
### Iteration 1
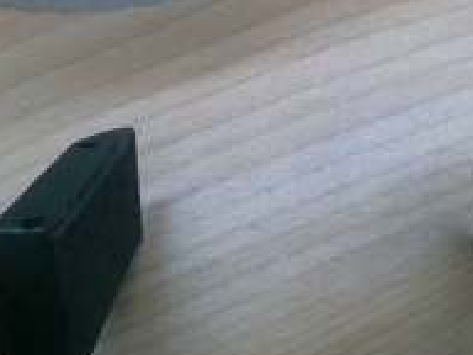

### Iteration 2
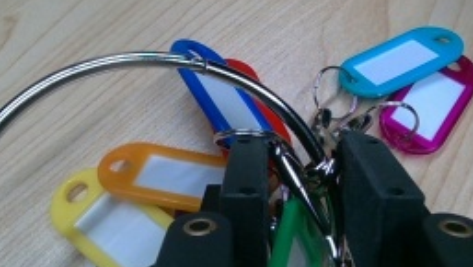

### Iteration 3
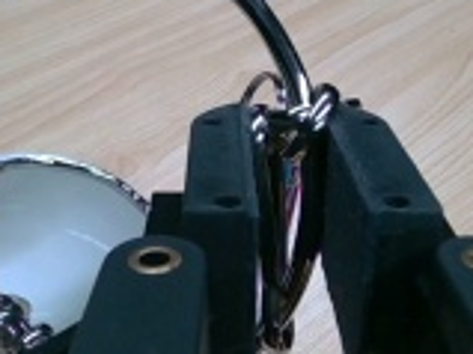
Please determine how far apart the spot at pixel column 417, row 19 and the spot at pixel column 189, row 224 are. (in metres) 0.436 meters.
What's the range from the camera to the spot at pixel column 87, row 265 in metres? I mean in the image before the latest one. 0.111 meters.
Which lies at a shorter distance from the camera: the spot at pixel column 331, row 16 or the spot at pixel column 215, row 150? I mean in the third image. The spot at pixel column 215, row 150.
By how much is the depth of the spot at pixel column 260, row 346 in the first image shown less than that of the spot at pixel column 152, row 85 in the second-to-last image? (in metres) 0.042 meters.
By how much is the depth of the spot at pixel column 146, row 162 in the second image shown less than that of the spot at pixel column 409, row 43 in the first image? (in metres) 0.022 meters.
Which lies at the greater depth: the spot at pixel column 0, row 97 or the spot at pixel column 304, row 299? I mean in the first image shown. The spot at pixel column 0, row 97.
